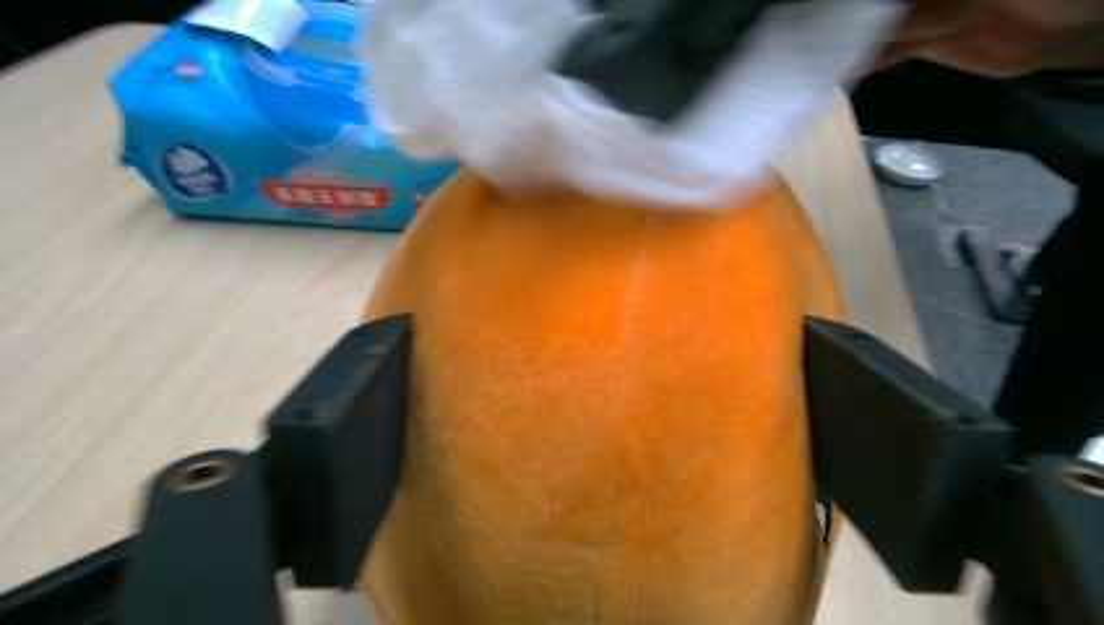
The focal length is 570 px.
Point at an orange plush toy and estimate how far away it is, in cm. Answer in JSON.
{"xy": [607, 493], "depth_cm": 7.4}
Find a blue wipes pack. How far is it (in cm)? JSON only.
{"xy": [253, 144], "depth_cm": 24.0}
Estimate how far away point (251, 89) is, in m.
0.242
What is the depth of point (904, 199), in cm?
140.2
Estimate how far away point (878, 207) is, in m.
0.286
